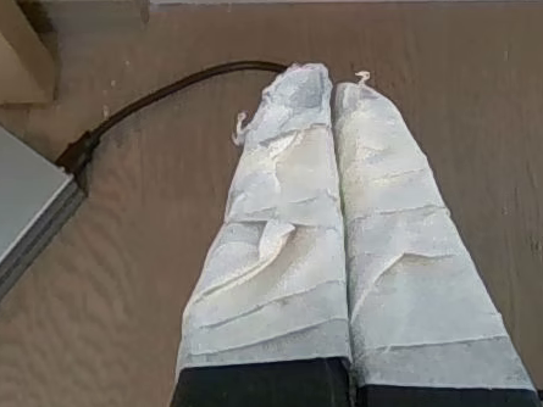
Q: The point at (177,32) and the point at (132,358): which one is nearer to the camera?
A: Pretty sure it's the point at (132,358).
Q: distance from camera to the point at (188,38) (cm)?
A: 82.3 centimeters or so.
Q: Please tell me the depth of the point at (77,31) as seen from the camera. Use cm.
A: I'd estimate 83.0 centimeters.
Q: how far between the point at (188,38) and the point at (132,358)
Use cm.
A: 33.1 centimeters
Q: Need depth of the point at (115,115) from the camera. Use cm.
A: Depth: 79.3 centimeters.
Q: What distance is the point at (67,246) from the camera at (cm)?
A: Depth: 74.5 centimeters.
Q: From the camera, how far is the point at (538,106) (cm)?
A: I'd say 77.6 centimeters.
